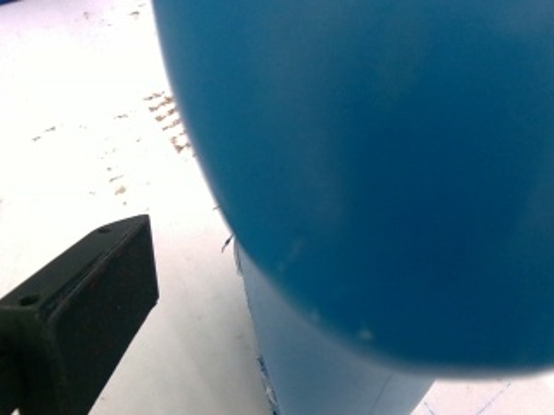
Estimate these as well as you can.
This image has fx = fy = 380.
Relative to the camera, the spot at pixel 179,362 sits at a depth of 163 millimeters.
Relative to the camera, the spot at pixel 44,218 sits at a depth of 208 millimeters.
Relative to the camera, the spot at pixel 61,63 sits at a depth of 291 millimeters.
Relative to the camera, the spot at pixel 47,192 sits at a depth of 218 millimeters.
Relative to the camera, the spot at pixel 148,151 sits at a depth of 235 millimeters.
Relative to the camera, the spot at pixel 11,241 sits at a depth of 201 millimeters.
